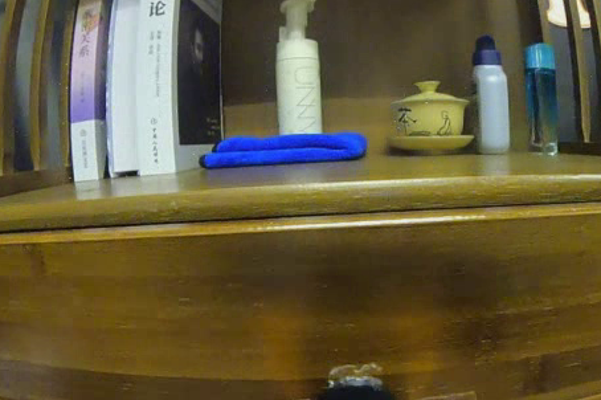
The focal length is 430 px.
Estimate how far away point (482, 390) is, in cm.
15.8
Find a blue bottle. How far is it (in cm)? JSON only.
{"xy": [539, 54], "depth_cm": 40.4}
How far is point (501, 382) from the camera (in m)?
0.157
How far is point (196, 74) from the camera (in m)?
0.382
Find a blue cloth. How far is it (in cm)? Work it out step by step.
Location: (303, 147)
Edges: (209, 153), (366, 144)
Span in the image = √((366 − 209)² + (153 − 144)²) = 157 px
Physical span ≈ 13.9 cm
Depth = focal length × physical span ÷ span in the image = 430 × 13.9 ÷ 157 = 38.1 cm
